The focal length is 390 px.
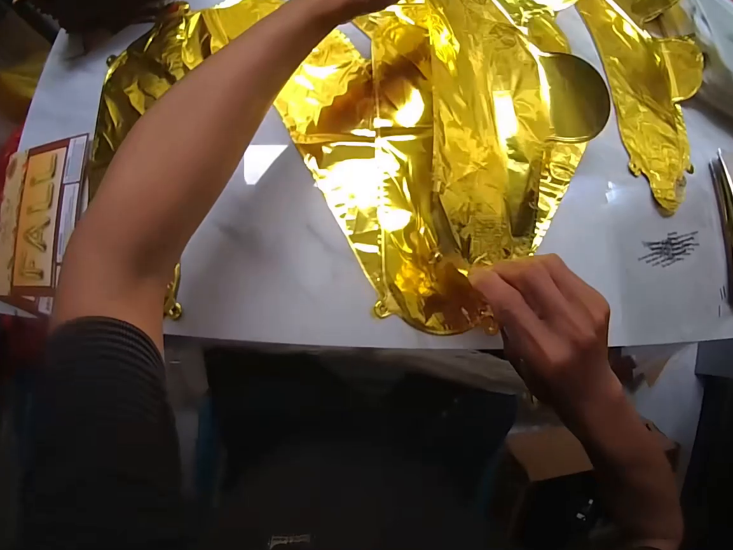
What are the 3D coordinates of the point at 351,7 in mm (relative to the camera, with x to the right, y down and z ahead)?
(-7, -200, 244)

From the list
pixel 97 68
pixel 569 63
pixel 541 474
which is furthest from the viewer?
pixel 541 474

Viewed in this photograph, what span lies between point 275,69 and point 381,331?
234mm

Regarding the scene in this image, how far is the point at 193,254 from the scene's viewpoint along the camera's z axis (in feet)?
1.153

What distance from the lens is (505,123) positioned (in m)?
0.314

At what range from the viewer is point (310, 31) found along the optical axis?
0.245 metres

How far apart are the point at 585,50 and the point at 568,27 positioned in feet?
0.163

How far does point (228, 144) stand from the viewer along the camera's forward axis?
234 millimetres

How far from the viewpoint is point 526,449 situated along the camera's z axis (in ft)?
2.293

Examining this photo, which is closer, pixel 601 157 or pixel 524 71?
pixel 524 71

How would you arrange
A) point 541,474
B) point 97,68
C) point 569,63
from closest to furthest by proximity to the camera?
point 569,63 → point 97,68 → point 541,474

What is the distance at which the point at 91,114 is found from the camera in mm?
358

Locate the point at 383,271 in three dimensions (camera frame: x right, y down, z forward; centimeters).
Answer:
(1.5, -0.4, 35.5)

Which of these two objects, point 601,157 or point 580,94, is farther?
point 601,157

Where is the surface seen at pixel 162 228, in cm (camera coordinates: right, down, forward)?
(-11.7, -2.8, 20.4)

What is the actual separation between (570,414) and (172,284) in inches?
14.53

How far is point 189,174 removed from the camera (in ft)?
0.687

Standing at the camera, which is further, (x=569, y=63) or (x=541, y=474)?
(x=541, y=474)

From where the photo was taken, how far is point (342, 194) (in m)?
0.359

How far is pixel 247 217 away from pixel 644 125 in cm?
48.3

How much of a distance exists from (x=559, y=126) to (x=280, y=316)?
319 millimetres

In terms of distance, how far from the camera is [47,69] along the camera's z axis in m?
0.371

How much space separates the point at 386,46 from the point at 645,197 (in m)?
0.341
